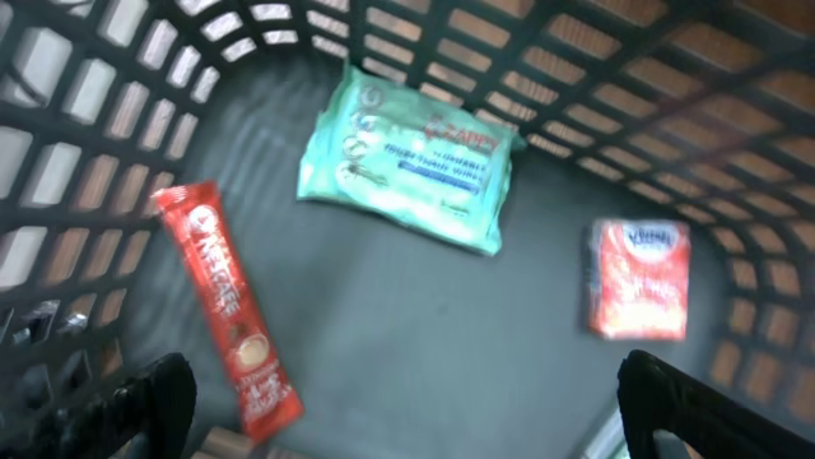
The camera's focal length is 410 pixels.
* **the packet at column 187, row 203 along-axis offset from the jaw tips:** 150 mm
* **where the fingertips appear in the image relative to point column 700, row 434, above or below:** Above
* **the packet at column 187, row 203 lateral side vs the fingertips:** Left
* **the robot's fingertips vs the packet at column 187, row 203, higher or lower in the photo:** Lower
